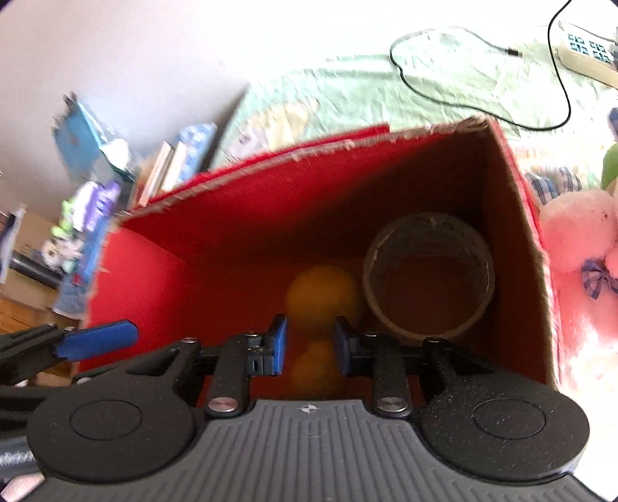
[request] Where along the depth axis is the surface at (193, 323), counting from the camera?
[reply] 30 cm
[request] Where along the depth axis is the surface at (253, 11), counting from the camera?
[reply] 38 cm
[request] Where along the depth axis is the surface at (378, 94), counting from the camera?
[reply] 35 cm
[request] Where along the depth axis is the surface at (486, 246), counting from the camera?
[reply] 16 cm
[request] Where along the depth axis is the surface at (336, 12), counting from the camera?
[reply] 38 cm
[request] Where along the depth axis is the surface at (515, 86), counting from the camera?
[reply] 26 cm
